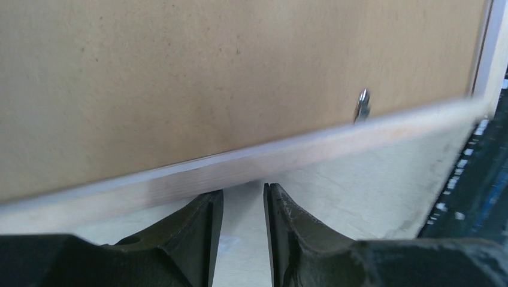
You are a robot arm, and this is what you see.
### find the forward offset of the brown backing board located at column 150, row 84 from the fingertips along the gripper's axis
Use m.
0.021

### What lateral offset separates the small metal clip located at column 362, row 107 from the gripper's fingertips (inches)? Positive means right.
2.9

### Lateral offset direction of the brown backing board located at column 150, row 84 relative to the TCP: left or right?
left

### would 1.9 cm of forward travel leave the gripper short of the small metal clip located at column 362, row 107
yes

